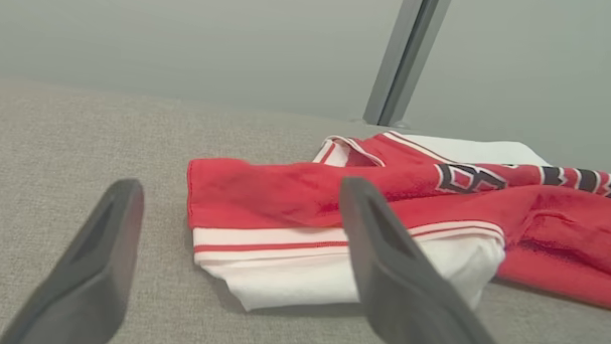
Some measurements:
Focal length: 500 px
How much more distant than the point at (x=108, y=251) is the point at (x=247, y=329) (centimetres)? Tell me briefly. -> Approximately 14.8 cm.
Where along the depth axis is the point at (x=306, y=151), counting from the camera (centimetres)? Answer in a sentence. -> I'd say 38.2 cm.
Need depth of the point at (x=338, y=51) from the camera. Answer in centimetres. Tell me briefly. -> 70.2 cm or so.
